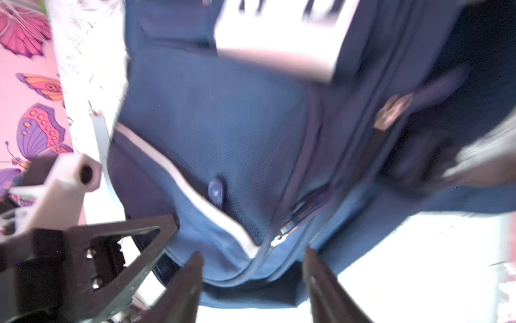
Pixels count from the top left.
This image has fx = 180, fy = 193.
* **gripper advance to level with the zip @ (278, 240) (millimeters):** 21
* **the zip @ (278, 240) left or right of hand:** right
